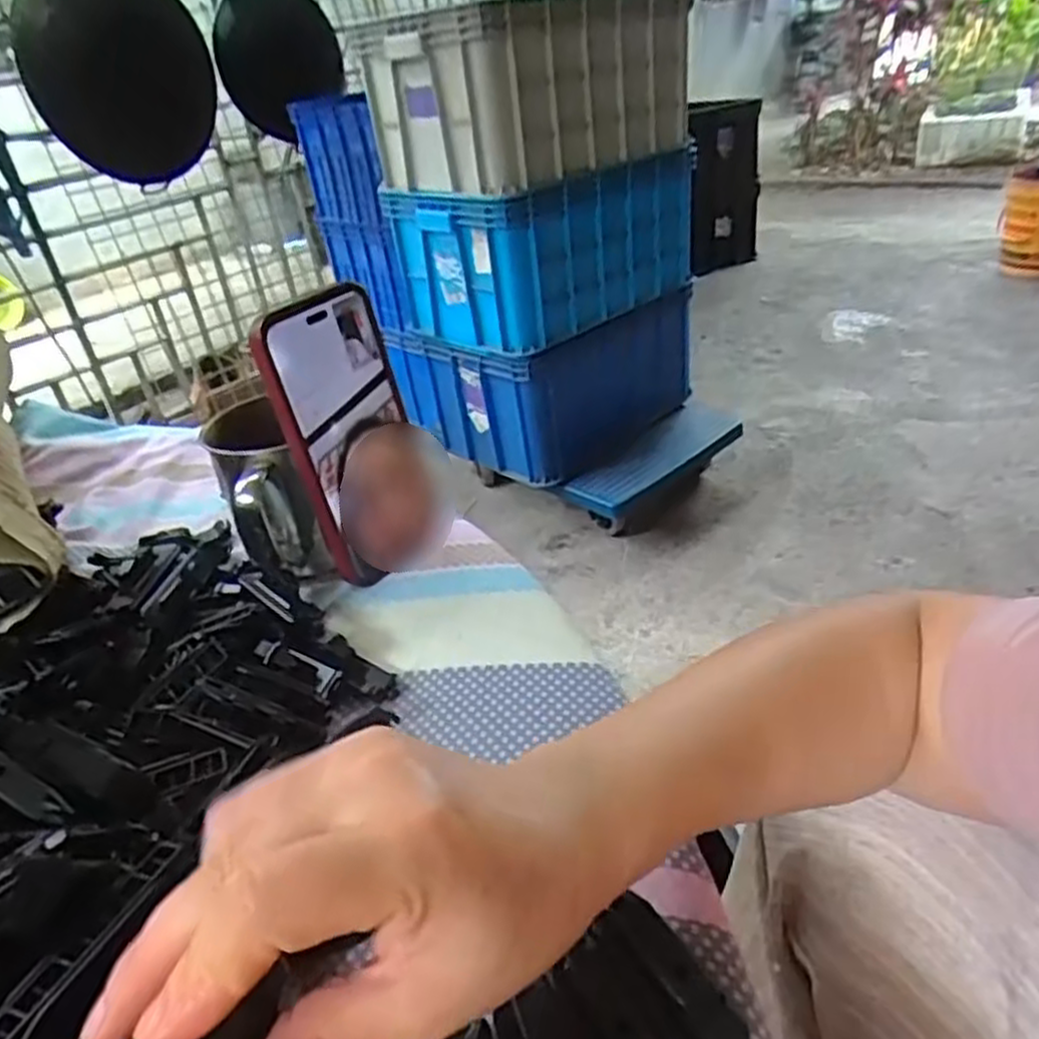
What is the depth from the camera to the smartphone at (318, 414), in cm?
44.0
